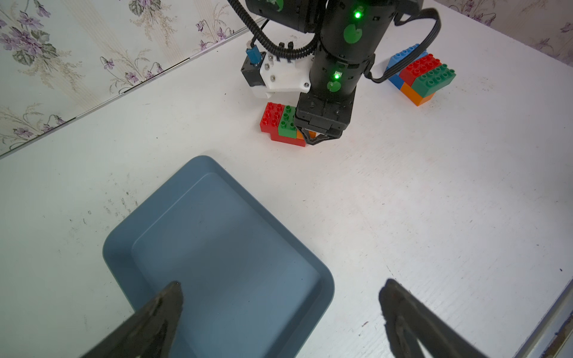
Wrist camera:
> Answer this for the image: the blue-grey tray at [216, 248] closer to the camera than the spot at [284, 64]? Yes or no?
No
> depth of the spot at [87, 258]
About 30.6 cm
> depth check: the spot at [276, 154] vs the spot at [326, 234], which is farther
The spot at [276, 154]
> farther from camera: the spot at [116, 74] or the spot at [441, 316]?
The spot at [116, 74]
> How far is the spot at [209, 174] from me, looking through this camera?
About 34.6 cm
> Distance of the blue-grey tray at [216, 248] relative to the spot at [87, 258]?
About 20.1 cm
